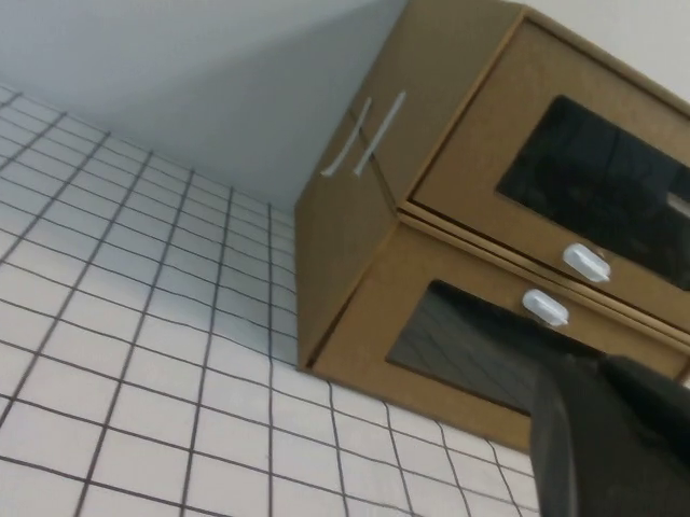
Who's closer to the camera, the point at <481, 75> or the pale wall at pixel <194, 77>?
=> the point at <481, 75>
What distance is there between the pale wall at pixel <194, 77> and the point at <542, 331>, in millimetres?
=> 417mm
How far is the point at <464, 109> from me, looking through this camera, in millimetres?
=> 415mm
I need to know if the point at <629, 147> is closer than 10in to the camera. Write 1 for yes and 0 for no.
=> 0
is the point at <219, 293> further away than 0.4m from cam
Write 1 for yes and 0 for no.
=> 1
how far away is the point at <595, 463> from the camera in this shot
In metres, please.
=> 0.078m
